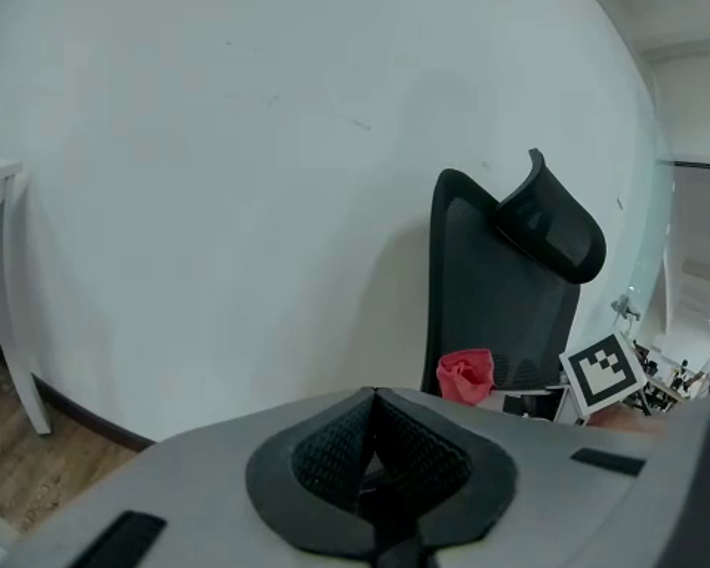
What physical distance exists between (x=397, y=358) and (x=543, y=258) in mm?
366

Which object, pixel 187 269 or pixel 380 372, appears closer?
pixel 187 269

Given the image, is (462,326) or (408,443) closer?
(408,443)

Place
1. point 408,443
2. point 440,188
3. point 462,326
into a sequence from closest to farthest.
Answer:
1. point 408,443
2. point 440,188
3. point 462,326

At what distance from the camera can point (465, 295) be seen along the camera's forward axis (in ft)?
1.096

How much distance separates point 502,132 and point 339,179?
1.281 ft

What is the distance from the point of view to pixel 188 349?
1.131 feet

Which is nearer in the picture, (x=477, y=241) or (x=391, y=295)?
(x=477, y=241)

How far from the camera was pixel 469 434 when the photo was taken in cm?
6.2

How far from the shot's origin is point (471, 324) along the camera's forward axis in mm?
337

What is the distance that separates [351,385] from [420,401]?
1.232 feet

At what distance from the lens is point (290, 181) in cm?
33.3

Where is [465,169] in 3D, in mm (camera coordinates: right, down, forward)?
(218, -231, 384)

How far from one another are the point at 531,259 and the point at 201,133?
635 mm

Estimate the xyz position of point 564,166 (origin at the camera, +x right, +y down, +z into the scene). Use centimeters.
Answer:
(58.8, -33.5, 43.1)

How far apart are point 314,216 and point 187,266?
0.225 m

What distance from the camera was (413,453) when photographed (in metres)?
0.075

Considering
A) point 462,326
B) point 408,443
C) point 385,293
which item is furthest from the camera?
point 385,293

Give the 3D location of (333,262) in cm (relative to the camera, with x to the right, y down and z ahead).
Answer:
(-3.7, -3.7, 37.9)

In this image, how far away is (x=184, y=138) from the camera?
0.276 m

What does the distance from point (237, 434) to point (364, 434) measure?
0.056m

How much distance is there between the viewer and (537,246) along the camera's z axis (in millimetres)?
341

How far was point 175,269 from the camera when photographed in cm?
31.7
